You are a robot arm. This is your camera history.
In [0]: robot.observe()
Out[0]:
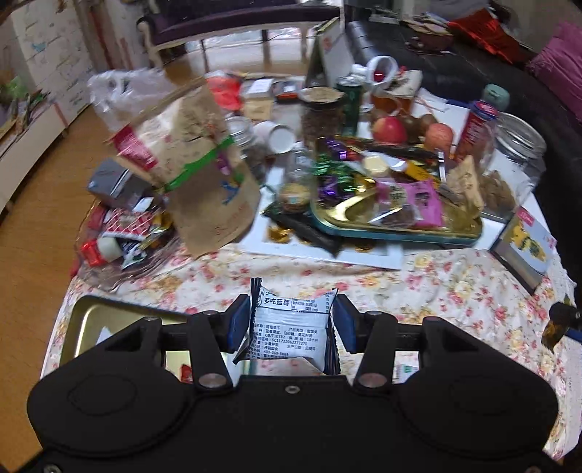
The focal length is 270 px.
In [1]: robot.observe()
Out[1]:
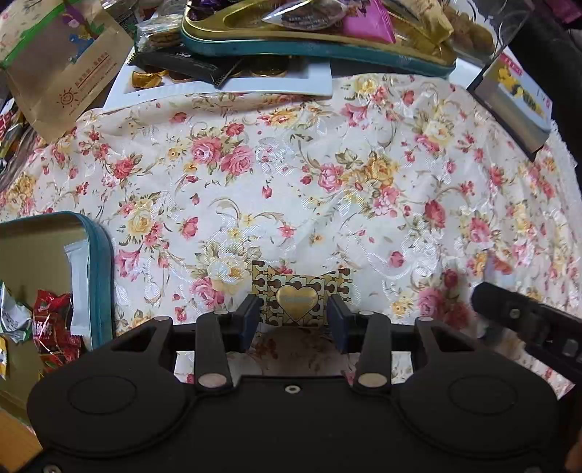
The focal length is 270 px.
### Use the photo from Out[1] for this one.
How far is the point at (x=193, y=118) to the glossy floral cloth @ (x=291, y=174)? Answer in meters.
approximately 0.104 m

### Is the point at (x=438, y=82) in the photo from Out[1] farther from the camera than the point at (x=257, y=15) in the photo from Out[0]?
nope

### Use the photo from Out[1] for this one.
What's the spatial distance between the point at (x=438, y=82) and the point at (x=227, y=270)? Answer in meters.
approximately 0.274 m

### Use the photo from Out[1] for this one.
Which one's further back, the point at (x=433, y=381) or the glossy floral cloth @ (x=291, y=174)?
the glossy floral cloth @ (x=291, y=174)

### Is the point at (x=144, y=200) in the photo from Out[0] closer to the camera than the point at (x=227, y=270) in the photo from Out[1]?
nope

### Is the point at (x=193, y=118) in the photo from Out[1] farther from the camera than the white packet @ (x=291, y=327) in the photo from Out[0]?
yep

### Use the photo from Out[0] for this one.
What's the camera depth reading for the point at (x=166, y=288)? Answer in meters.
approximately 0.365 m

